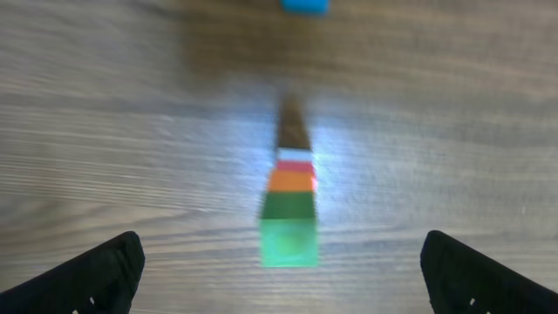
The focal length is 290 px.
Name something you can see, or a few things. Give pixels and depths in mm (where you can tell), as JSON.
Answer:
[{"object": "green cube", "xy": [288, 242], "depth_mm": 125}, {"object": "blue cube", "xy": [304, 4]}]

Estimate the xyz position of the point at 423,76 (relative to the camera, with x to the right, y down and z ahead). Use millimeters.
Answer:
(100, -58, 196)

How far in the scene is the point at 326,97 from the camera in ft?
0.67

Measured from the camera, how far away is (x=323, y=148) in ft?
0.71

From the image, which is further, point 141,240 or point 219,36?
point 141,240

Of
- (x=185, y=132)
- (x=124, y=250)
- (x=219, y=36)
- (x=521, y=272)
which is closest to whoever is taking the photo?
(x=124, y=250)

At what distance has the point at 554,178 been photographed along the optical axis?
0.22 meters

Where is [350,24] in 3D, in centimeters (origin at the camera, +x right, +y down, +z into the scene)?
(4.8, -8.9, 18.7)

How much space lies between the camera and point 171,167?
0.23m

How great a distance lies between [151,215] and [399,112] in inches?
8.52

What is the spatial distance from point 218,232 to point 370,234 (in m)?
0.13

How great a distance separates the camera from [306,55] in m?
0.20

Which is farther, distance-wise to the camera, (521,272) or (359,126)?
(521,272)

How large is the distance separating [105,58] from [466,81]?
25.3cm

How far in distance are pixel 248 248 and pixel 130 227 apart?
0.10 m

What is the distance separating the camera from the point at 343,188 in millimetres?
228

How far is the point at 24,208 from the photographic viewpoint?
248mm

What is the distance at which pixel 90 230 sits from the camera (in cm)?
25.3
